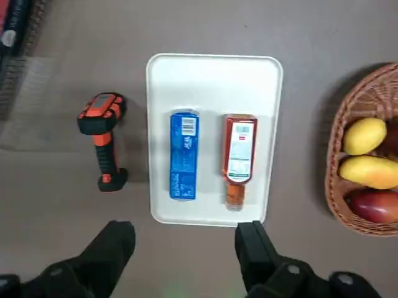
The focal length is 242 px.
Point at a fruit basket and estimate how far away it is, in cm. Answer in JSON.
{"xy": [366, 163], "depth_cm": 46.0}
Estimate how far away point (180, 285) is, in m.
0.637
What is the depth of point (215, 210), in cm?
56.6
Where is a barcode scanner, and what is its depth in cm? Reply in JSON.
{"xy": [103, 142], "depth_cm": 45.3}
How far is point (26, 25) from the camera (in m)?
0.457
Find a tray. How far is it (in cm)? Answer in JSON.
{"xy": [214, 72], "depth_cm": 47.4}
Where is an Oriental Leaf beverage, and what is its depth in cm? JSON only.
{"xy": [238, 155], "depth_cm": 45.9}
